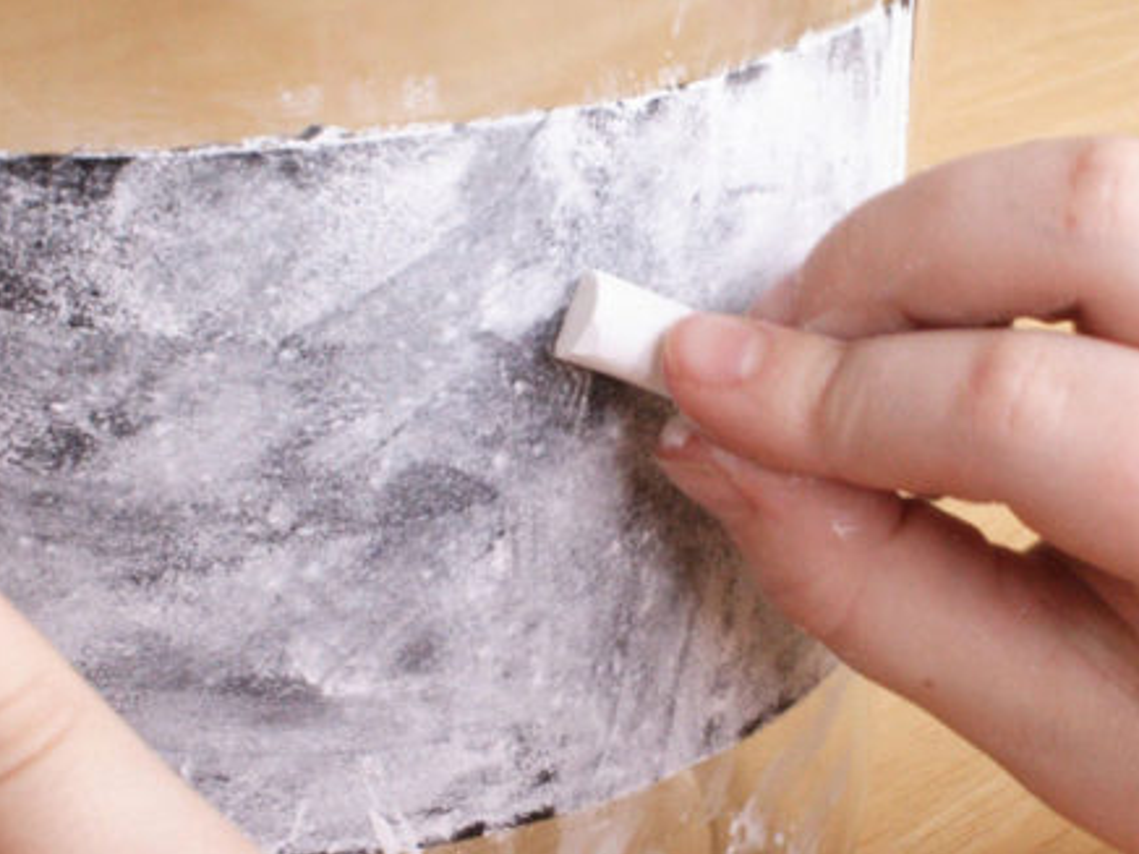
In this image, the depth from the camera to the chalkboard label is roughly 33.3 cm.
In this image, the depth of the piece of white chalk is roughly 33.9 cm.
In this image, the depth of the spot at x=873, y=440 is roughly 34.3 cm.
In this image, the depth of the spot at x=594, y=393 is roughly 34.7 cm.
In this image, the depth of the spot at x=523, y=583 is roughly 34.9 cm.
